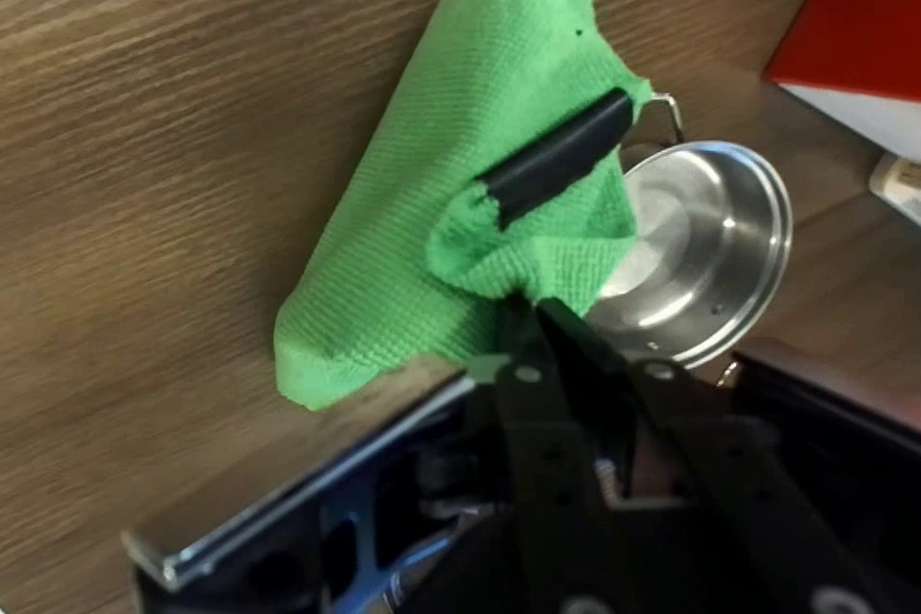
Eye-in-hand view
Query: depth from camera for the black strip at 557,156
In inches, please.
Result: 6.6 inches
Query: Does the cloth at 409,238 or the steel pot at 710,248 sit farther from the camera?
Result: the steel pot
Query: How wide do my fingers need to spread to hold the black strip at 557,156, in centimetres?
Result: 1.4 centimetres
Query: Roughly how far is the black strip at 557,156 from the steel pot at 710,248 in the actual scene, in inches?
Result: 6.4 inches
